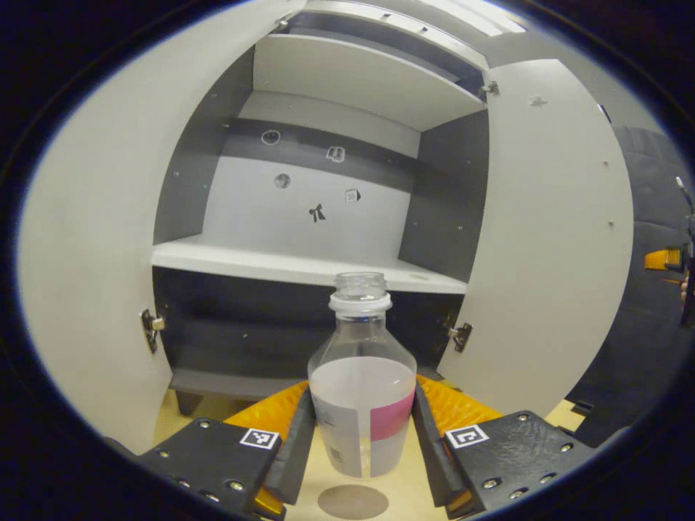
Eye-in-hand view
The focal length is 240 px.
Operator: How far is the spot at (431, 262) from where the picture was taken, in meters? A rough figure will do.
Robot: 0.49 meters
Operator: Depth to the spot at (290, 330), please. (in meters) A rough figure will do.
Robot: 0.48 meters
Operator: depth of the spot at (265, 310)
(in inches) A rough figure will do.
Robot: 21 inches
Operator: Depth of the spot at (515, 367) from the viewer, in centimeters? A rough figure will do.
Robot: 24 centimeters
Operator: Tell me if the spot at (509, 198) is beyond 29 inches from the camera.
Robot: no
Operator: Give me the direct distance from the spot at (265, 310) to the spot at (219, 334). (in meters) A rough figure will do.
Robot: 0.15 meters
